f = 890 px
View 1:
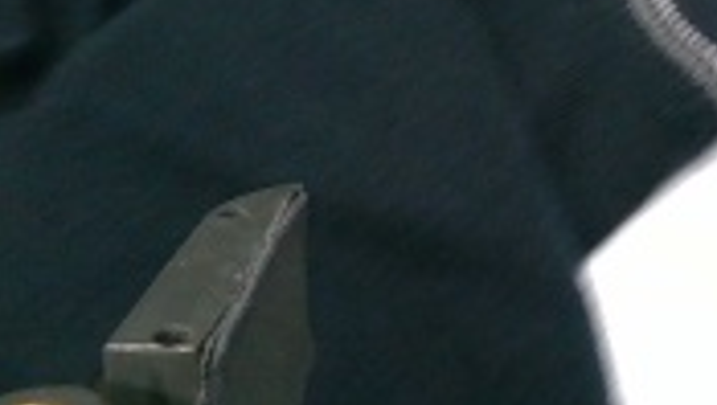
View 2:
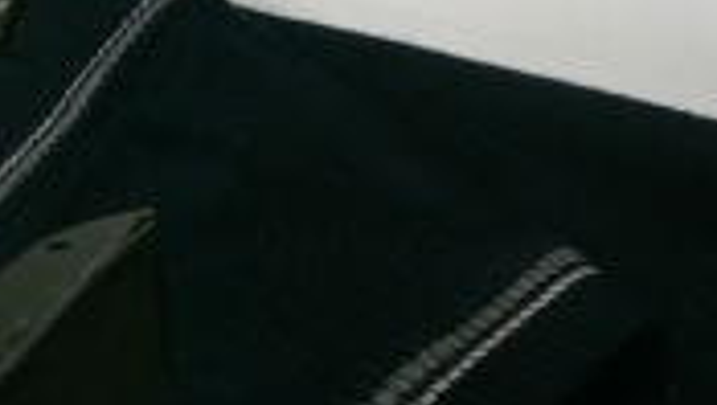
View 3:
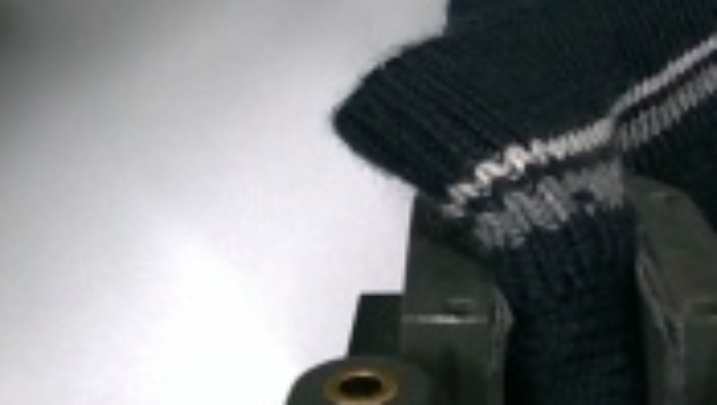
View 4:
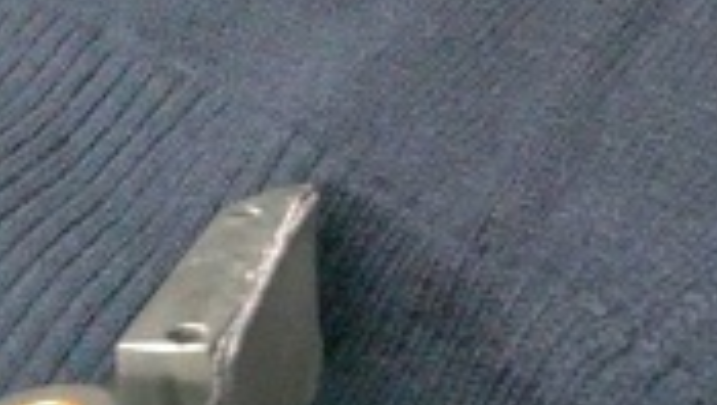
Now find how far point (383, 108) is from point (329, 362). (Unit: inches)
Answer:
1.1
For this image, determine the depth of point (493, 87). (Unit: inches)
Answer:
3.8
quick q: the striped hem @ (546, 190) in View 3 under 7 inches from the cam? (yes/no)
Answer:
yes
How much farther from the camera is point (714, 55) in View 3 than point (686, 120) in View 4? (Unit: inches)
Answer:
1.3
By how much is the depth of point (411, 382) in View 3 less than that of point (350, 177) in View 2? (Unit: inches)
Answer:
4.1
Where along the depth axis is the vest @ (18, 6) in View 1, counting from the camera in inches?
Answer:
8.8
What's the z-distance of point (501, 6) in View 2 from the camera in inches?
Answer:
8.5
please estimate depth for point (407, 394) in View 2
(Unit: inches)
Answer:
5.6
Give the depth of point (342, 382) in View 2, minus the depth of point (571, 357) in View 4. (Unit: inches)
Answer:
2.4
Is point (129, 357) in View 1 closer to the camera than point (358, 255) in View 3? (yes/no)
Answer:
yes
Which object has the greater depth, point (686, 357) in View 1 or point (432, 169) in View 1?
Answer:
point (432, 169) in View 1
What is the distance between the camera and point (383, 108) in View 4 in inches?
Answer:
4.0
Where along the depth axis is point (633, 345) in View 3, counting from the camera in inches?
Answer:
3.4
